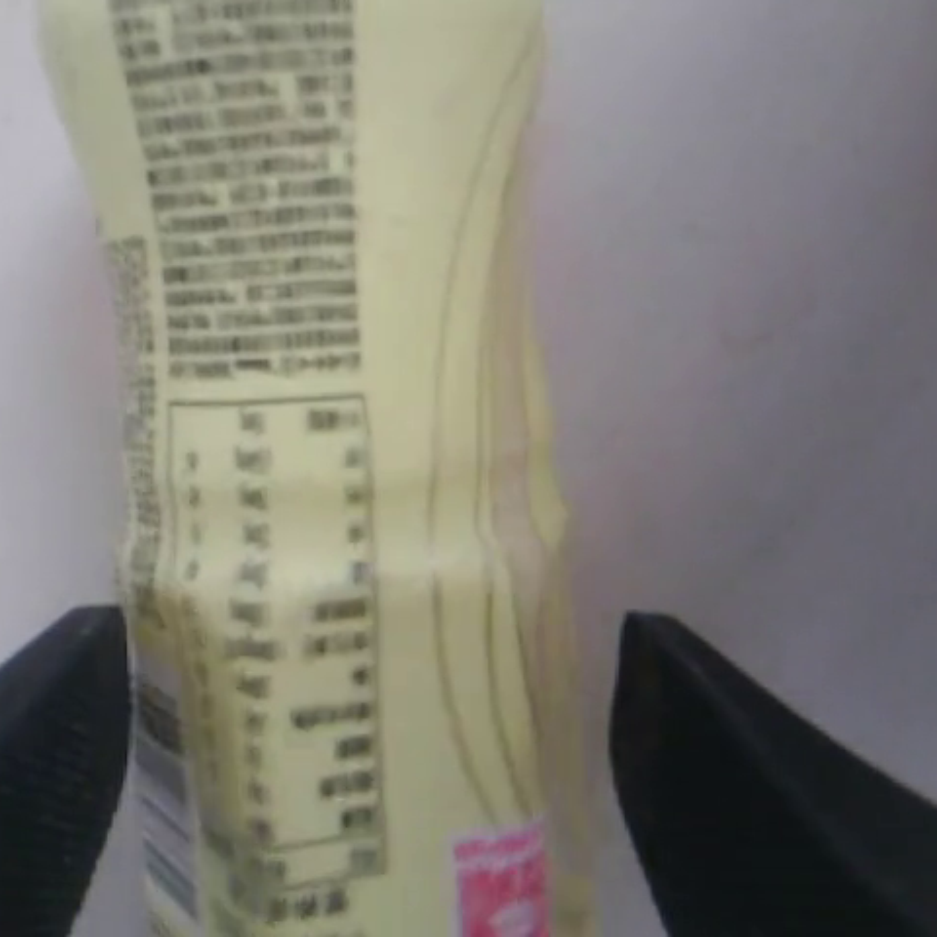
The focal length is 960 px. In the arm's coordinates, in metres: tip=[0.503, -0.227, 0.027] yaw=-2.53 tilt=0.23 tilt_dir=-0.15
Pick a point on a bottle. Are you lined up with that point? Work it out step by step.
Bottle: pixel (362, 760)
Where the gripper would land: (386, 681)
Offset right in the picture ≈ 0.001 m
Offset up in the picture ≈ -0.001 m
Picture right, in the arm's axes = (cos(yaw), sin(yaw)) = (cos(-2.53), sin(-2.53)) = (-0.819, -0.574)
Picture up, in the arm's axes = (-sin(yaw), cos(yaw)) = (0.574, -0.819)
Move = offset right × picture right + offset up × picture up = 0.001 × (-0.819, -0.574) + (-0.001) × (0.574, -0.819) = (-0.001, 0.000) m
New position = tip + move = (0.503, -0.227) + (-0.001, 0.000) = (0.502, -0.227) m
Length of the move = √((-0.001)² + 0.000²) = 0.001 m
Lined up (within 0.02 m)? 0.001 < 0.02, so yes
